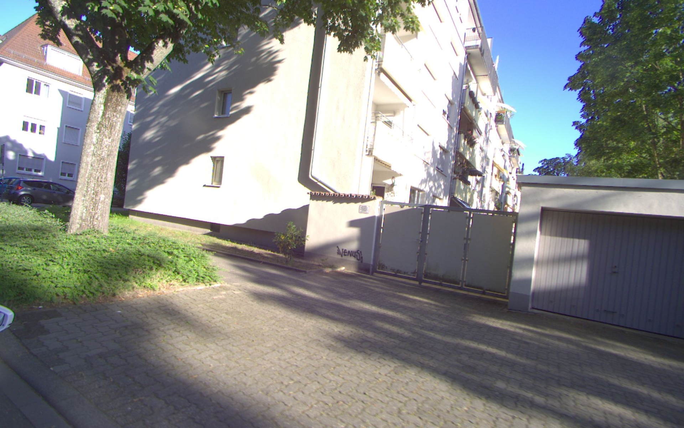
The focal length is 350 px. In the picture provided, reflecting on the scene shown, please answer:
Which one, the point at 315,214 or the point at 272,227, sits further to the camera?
the point at 272,227

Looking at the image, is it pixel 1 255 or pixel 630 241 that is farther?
pixel 630 241

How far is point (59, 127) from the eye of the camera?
30388 millimetres

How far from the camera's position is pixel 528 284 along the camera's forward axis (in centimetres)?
669

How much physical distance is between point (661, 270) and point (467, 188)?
733 inches

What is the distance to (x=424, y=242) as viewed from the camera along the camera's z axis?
28.2ft

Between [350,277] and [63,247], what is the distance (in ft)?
18.3

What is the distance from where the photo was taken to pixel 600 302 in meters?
6.34

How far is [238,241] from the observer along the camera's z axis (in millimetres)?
13504

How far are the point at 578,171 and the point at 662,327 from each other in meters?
23.1

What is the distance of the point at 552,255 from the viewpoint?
676cm

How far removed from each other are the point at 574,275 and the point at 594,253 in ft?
1.64

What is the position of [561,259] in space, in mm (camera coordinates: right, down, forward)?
(4138, 660, 6675)

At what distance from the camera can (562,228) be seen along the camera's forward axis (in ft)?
21.9

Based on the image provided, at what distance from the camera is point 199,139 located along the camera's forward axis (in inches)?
585

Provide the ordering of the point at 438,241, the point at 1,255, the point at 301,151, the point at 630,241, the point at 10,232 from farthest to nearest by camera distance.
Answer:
the point at 301,151, the point at 438,241, the point at 630,241, the point at 10,232, the point at 1,255

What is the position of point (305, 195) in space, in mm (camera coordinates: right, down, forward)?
(-1311, -931, 12062)

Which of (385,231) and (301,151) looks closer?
(385,231)

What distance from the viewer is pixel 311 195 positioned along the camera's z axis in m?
10.3

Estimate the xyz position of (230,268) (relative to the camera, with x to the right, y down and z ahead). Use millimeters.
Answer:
(-2527, 963, 7862)

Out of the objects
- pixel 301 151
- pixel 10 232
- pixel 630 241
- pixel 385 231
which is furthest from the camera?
pixel 301 151

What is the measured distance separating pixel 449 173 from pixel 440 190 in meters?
2.02

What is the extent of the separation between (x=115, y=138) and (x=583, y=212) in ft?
27.4
